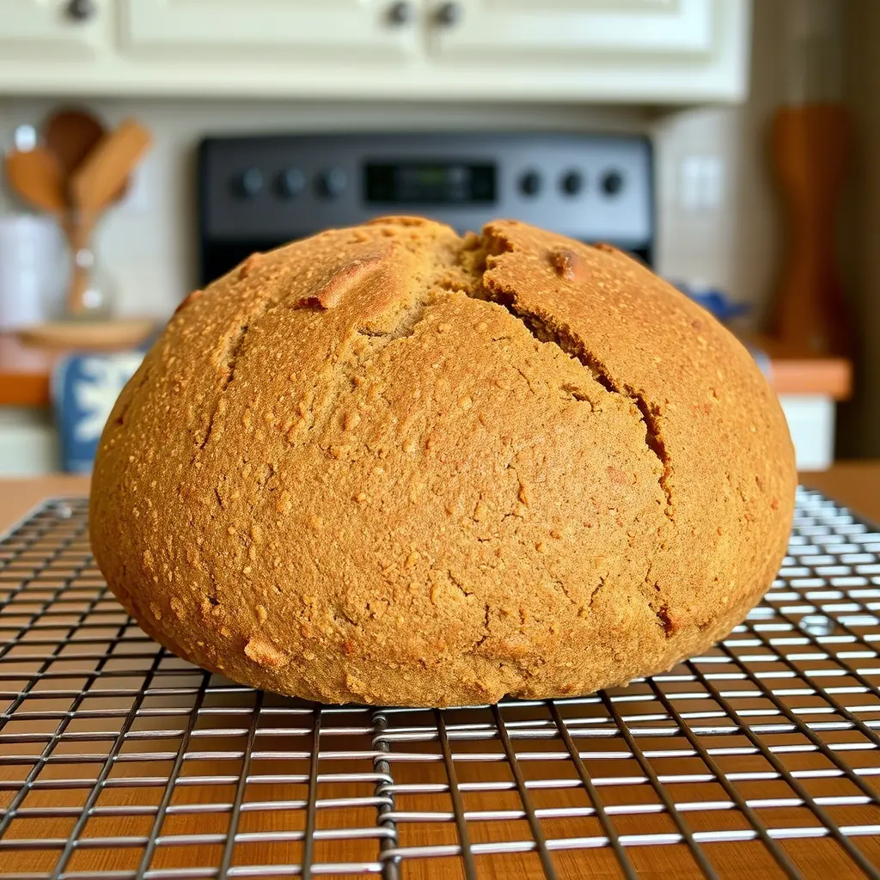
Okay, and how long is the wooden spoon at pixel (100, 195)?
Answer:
33 centimeters
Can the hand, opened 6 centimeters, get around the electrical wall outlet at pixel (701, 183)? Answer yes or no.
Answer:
no
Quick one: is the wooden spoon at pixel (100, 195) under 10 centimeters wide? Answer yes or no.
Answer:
yes
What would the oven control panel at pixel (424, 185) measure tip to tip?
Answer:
77 centimeters
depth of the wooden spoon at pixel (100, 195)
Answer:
255 centimeters
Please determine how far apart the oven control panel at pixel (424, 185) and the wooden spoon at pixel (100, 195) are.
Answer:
54 centimeters
